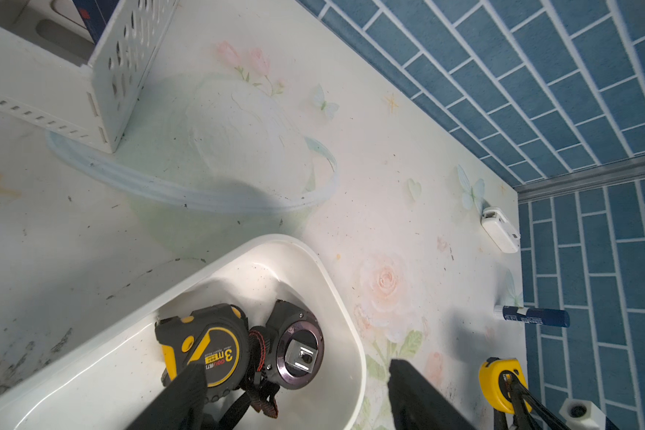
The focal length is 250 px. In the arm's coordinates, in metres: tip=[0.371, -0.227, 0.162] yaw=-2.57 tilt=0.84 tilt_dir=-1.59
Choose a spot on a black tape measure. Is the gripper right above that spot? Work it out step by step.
Black tape measure: pixel (205, 338)
Where the gripper would land: (216, 320)
Error right in the picture ~ -0.008 m
Error up in the picture ~ -0.012 m
Picture right, in the arm's axes = (cos(yaw), sin(yaw)) = (cos(-2.57), sin(-2.57)) = (-0.841, -0.541)
Picture up, in the arm's axes = (-sin(yaw), cos(yaw)) = (0.541, -0.841)
Move = error right * picture right + error up * picture up = -0.008 * (-0.841, -0.541) + (-0.012) * (0.541, -0.841) = (0.000, 0.014) m
New position = tip + move = (0.371, -0.227) + (0.000, 0.014) = (0.371, -0.213) m
Distance to move = sqrt(0.000**2 + 0.014**2) = 0.014 m
Lined up (within 0.02 m)? 0.014 < 0.02, so yes
